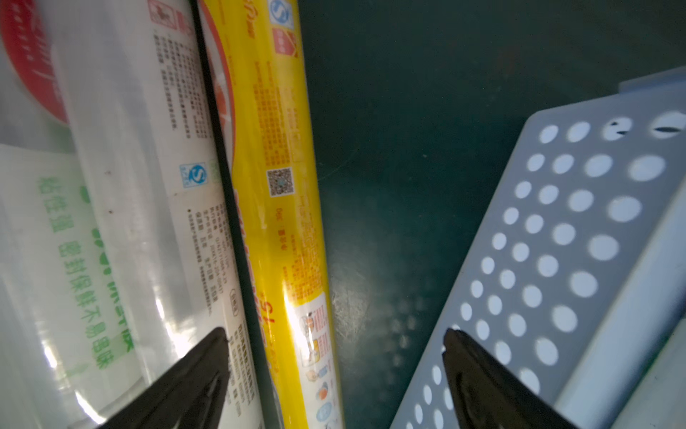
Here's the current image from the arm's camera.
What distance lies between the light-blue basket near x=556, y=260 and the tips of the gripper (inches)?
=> It measures 4.0 inches.
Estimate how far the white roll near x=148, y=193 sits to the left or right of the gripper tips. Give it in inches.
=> 2.8 inches to the left, roughly.
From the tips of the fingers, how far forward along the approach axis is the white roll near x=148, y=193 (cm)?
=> 1.9 centimeters from the fingertips.
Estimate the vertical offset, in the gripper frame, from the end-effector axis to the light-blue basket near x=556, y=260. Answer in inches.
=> Shift 0.8 inches up.
